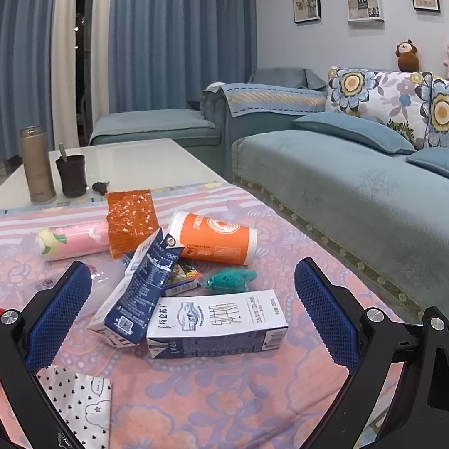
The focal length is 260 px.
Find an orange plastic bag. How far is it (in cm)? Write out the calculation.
Pixel: (132, 215)
Endpoints: (108, 226), (157, 221)
Size in the image = √((157 − 108)² + (226 − 221)²) = 49 px
Physical size ≈ 7.7 cm
Distance from the camera = focal length × physical size / size in the image = 260 × 7.7 / 49 = 40.9 cm
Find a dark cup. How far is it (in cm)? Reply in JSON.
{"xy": [72, 170], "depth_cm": 57.2}
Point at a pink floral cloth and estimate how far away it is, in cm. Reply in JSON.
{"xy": [261, 403], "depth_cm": 16.0}
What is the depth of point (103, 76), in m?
2.04
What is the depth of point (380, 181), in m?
0.60
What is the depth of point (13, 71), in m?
1.67
